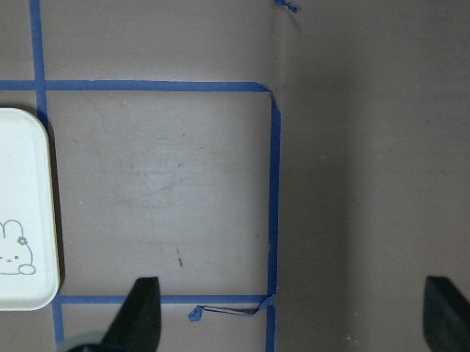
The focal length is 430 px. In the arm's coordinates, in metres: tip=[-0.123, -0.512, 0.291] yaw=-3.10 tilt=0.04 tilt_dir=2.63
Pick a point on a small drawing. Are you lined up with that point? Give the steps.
Small drawing: at (6, 253)
Going straight down, the gripper lands at: (265, 146)
Error right in the image ≈ -0.285 m
Error up in the image ≈ -0.110 m
Image right, in the arm's axes = (cos(yaw), sin(yaw)) = (cos(-3.10), sin(-3.10)) = (-0.999, -0.042)
Image up, in the arm's axes = (-sin(yaw), cos(yaw)) = (0.042, -0.999)
Move = error right × image right + error up × image up = -0.285 × (-0.999, -0.042) + (-0.110) × (0.042, -0.999) = (0.280, 0.122) m
Target = tip + move = (-0.123, -0.512) + (0.280, 0.122) = (0.157, -0.390) m
Length of the move = √(0.280² + 0.122²) = 0.305 m
Lined up (within 0.02 m)? 0.305 ≥ 0.02, so no
